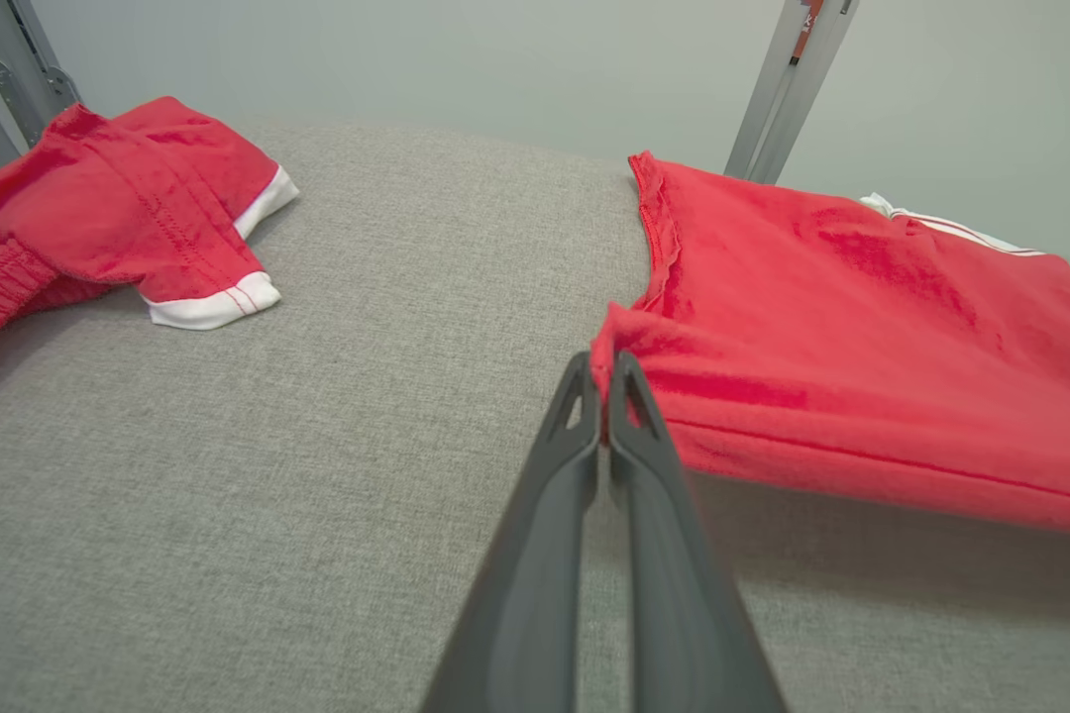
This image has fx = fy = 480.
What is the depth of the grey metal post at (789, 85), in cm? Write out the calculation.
Real size ≈ 8.0 cm
Endpoints: (758, 72), (815, 97)
Size in pixels = √((815 − 758)² + (97 − 72)²) = 62 px
Distance = focal length × real size / size in pixels = 480 × 8.0 / 62 = 61.9 cm
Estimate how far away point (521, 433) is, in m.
0.190
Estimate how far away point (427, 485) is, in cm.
17.2
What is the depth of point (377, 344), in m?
0.211
